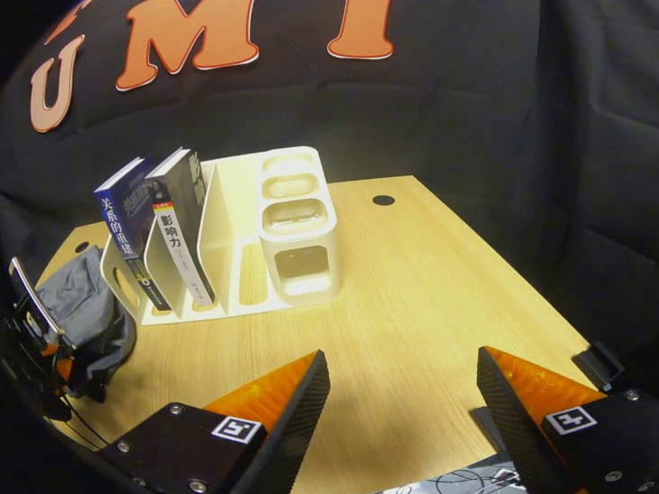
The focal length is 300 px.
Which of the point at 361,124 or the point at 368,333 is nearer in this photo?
the point at 368,333

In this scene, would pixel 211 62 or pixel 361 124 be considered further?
pixel 361 124

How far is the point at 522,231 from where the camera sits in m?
0.85

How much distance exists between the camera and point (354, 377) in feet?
1.06

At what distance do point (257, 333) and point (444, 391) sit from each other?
263mm

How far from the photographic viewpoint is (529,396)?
0.245 feet

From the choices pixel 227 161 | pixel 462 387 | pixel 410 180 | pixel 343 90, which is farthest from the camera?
pixel 410 180

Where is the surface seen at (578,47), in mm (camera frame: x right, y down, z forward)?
(628, -628, 364)

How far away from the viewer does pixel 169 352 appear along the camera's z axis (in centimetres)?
35.6

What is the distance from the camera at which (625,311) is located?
47.9cm

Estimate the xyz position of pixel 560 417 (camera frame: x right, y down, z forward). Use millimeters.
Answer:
(64, 62, 51)

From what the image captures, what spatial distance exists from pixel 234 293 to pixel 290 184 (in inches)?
8.61

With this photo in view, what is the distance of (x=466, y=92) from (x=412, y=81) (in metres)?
0.17

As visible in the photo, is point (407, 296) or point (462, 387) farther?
point (407, 296)

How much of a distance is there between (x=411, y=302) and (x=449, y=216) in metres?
0.30

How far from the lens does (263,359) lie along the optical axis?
1.163 feet

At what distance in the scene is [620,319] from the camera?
1.619ft

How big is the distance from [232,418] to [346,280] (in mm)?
400

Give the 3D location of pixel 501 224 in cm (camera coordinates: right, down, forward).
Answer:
(61.8, -9.1, 91.4)

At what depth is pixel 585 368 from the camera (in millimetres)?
245

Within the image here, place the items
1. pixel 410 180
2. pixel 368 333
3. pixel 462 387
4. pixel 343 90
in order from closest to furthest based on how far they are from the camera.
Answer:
pixel 462 387, pixel 368 333, pixel 343 90, pixel 410 180

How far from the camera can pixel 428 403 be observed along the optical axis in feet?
0.92

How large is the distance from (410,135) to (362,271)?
0.47 m
